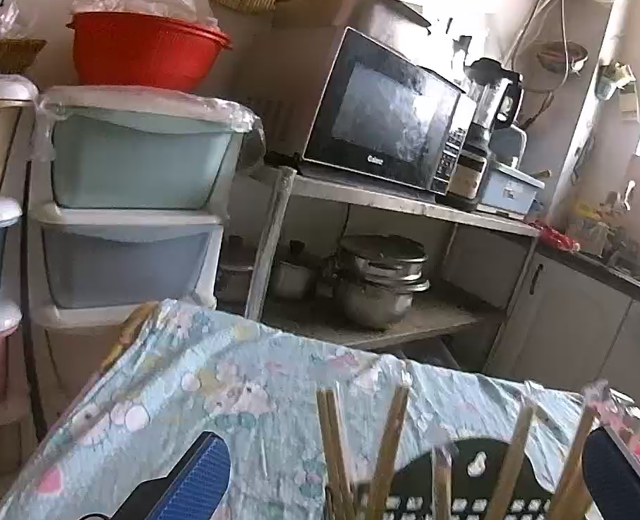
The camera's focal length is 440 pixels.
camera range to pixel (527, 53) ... 63.5 in
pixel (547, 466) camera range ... 17.2 in
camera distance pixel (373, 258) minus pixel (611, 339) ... -9.5 in
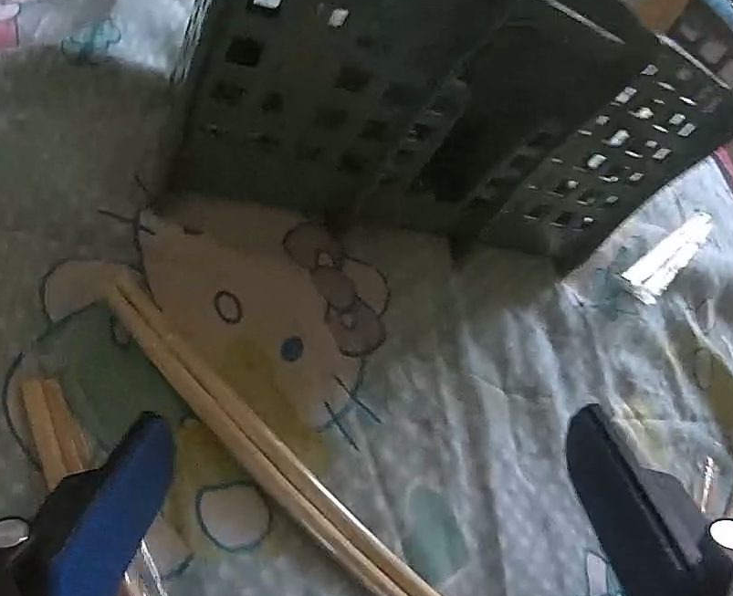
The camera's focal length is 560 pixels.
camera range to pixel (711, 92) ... 5.9 in
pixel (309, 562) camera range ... 4.9 in
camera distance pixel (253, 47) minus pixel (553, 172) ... -2.2 in
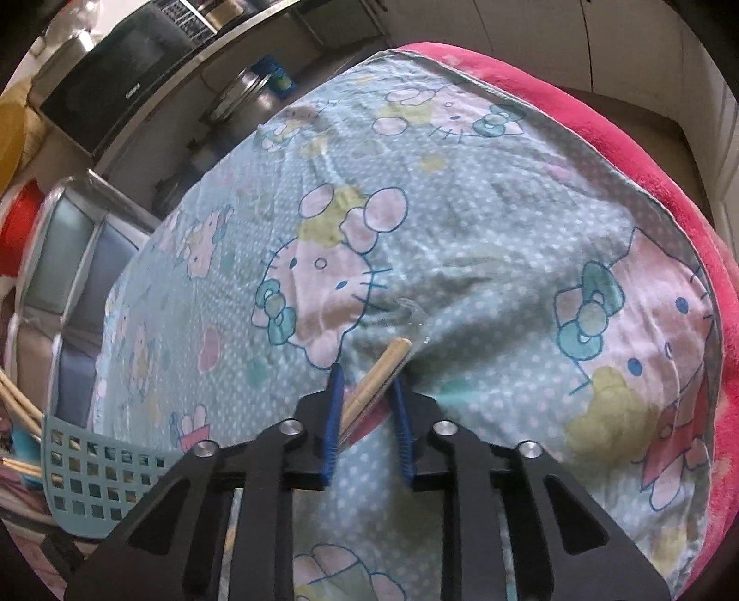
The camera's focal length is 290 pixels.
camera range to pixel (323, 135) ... 9.1 in
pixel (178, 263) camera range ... 11.0 in
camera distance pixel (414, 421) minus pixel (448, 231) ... -1.9 in
